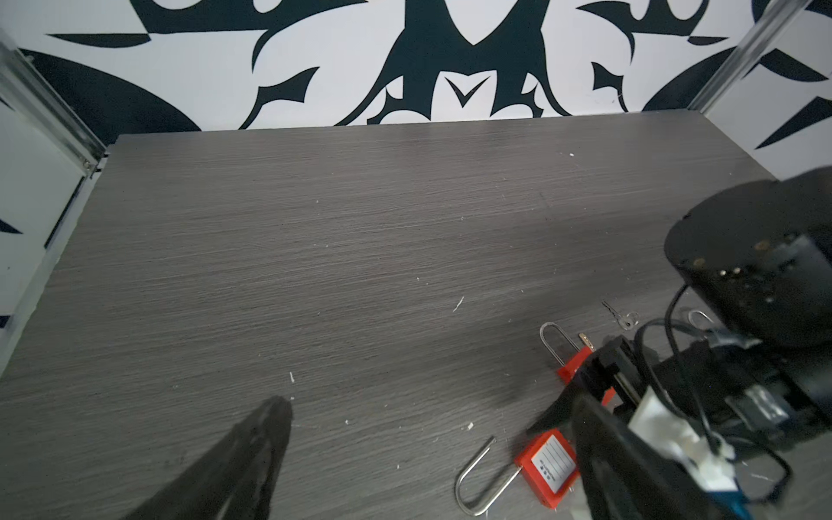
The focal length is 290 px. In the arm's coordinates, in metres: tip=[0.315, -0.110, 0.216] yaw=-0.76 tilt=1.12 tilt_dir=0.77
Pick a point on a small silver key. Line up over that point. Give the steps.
Small silver key: pixel (623, 317)
Where the gripper would land: (402, 461)
Offset right in the picture ≈ 0.264 m
Offset up in the picture ≈ 0.135 m
Picture right, in the arm's axes = (cos(yaw), sin(yaw)) = (cos(-0.76), sin(-0.76)) = (0.725, -0.689)
Picture up, in the arm's axes = (-sin(yaw), cos(yaw)) = (0.689, 0.725)
Move = offset right × picture right + offset up × picture up = 0.264 × (0.725, -0.689) + 0.135 × (0.689, 0.725) = (0.284, -0.084) m
New position = tip + move = (0.315, -0.110) + (0.284, -0.084) = (0.599, -0.194) m
Length of the move = √(0.284² + (-0.084)²) = 0.296 m
Lined up before the move (within 0.02 m)? 0.296 ≥ 0.02, so no
